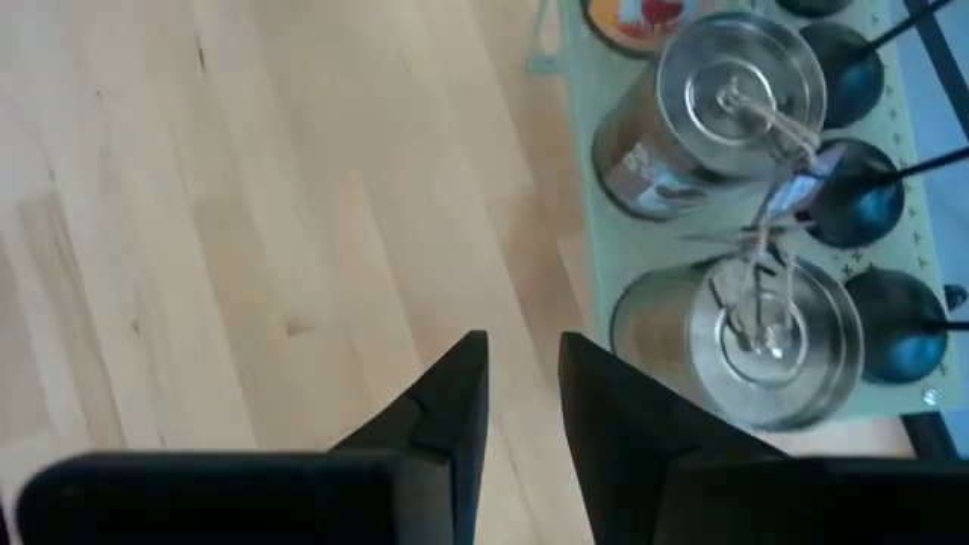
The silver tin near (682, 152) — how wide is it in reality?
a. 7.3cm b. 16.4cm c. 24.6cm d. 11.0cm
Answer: a. 7.3cm
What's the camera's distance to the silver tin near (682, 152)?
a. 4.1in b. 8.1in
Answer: b. 8.1in
